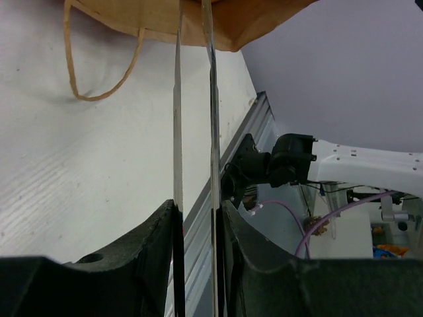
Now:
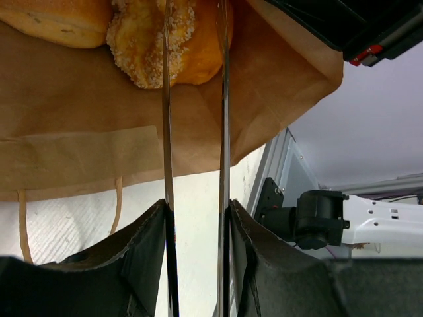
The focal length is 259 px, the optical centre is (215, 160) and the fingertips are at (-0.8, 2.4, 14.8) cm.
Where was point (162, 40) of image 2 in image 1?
out of view
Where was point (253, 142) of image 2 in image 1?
[253, 35]
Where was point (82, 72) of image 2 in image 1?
out of view
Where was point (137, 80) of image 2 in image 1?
out of view
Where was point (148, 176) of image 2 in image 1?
[166, 37]
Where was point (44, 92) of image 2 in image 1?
out of view
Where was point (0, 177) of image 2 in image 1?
out of view
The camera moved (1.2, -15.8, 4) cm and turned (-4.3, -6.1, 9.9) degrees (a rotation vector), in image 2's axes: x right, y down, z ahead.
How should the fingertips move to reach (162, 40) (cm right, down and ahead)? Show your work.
In image 1: out of view, so can't triangulate
Depth ≈ 24.4 cm
Right of the camera = (x − centre x) × depth ÷ focal length = (162 − 215) × 24.4 ÷ 259 = -5.0 cm
Down from the camera = (y − centre y) × depth ÷ focal length = (40 − 160) × 24.4 ÷ 259 = -11.3 cm
Offset = (right, down, depth) − fingertips = (-5.0, -11.3, 24.4) − (-0.8, 2.4, 14.8) = (-4.2, -13.7, 9.6) cm
Between the fingers? no
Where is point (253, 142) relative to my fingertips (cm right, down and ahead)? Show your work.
In image 1: (253, 35)
Lens distortion: small
Corrected for the turn = (253, 35) rotated by (4.3, 6.1, -9.9) degrees = (258, 0)
Parallax in y = 0 − 142 = -142 px
Pixels from centre = 0 − 160 = -160 px
Depth = (focal length × move down − pixels from centre × move ahead) ÷ parallax = (259 × (-15.8) − (-160) × 4) ÷ (-142) = (-4092.2 − (-640)) ÷ (-142) = -3452.2 ÷ (-142) = 24.3 cm
Right of the camera = (x − centre x) × depth ÷ focal length = (253 − 215) × 24.3 ÷ 259 = 3.6 cm
Down from the camera = (y − centre y) × depth ÷ focal length = (142 − 160) × 24.3 ÷ 259 = -1.7 cm
Offset = (right, down, depth) − fingertips = (3.6, -1.7, 24.3) − (-0.8, 2.4, 14.8) = (4.4, -4.1, 9.5) cm
Between the fingers? no
